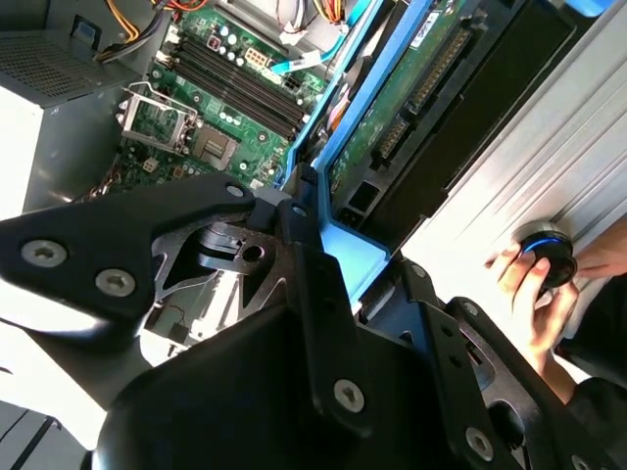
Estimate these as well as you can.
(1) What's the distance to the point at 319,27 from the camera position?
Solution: Around 0.358 m.
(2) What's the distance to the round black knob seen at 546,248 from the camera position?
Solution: Around 0.423 m.
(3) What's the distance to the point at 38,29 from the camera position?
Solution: Around 0.363 m.
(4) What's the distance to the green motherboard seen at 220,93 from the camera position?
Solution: Around 0.381 m.
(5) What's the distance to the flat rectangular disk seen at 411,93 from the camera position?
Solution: Around 0.116 m.
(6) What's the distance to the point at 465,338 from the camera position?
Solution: Around 0.114 m.
